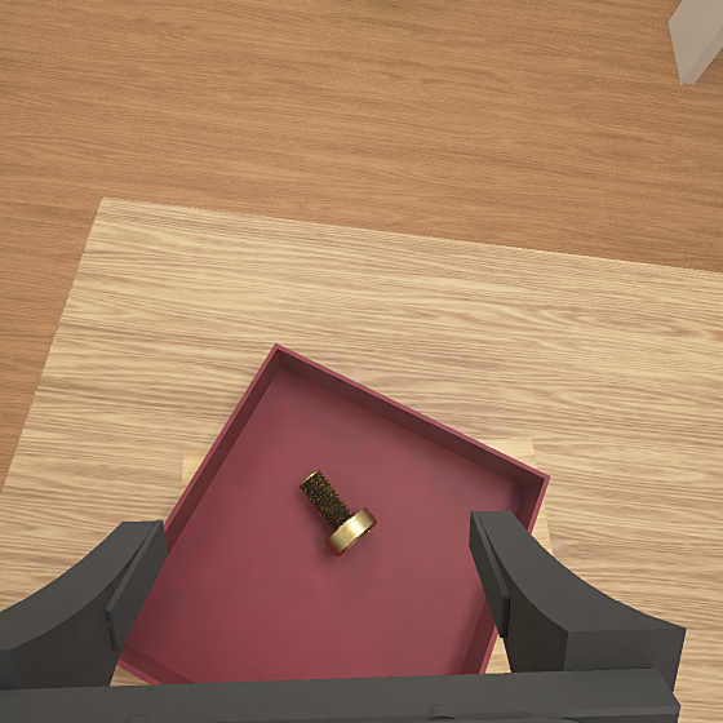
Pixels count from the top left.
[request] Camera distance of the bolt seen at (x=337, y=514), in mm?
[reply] roughly 369 mm
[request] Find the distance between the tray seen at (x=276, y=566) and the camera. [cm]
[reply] roughly 37.7 cm
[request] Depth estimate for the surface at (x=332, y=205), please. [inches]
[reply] roughly 60.8 in
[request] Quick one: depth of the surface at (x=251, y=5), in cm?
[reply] roughly 183.5 cm
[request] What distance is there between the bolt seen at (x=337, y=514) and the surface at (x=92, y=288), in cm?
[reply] roughly 28.0 cm
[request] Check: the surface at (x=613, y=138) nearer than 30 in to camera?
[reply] no
